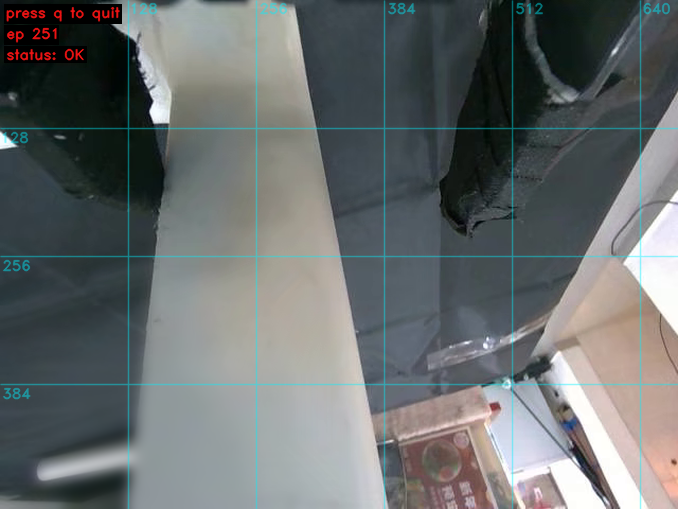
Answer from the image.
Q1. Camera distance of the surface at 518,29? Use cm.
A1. Roughly 7 centimetres.

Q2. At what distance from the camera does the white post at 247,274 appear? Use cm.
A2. Roughly 8 centimetres.

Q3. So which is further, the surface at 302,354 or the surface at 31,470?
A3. The surface at 31,470.

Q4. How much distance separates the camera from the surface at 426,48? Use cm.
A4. Roughly 18 centimetres.

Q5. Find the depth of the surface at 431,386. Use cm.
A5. Roughly 65 centimetres.

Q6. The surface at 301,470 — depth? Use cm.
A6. Roughly 6 centimetres.

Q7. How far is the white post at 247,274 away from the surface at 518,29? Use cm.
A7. Roughly 6 centimetres.

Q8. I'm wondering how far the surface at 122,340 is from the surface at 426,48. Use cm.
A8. Roughly 30 centimetres.

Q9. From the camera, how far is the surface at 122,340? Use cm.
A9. Roughly 33 centimetres.

